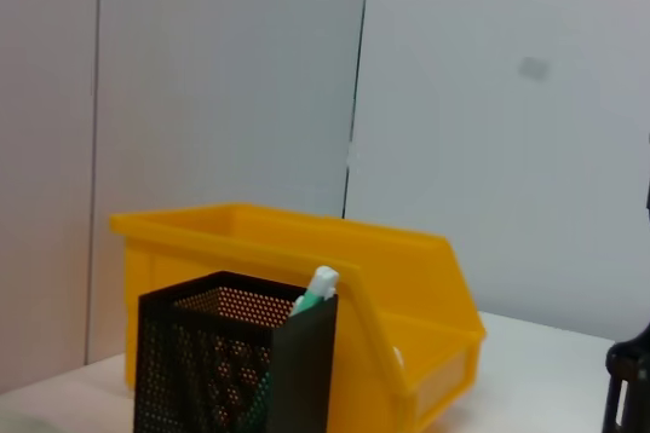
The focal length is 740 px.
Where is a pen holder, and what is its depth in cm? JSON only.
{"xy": [234, 373], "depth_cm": 32.3}
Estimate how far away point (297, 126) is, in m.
0.76
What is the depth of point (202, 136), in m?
0.62
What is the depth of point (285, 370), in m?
0.33
